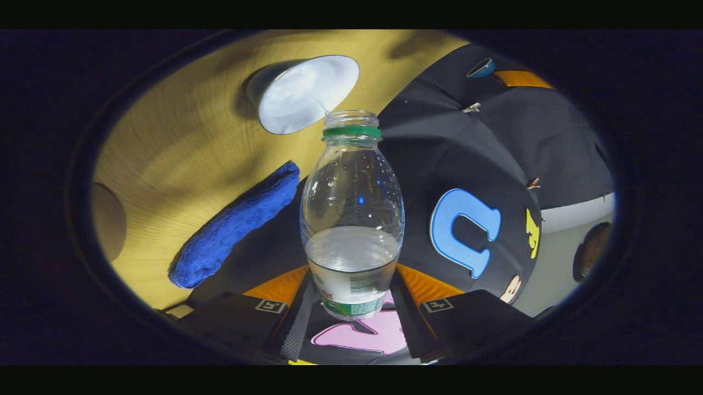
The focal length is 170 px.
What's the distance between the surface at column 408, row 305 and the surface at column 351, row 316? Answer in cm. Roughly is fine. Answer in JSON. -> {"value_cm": 7}
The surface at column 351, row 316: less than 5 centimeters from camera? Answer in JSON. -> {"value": false}
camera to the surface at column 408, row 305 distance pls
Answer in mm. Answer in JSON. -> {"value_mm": 83}
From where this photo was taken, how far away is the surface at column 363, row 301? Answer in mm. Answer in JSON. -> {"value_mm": 111}
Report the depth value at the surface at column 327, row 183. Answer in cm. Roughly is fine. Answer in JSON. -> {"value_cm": 9}
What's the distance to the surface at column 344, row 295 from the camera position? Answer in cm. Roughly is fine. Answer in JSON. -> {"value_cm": 11}
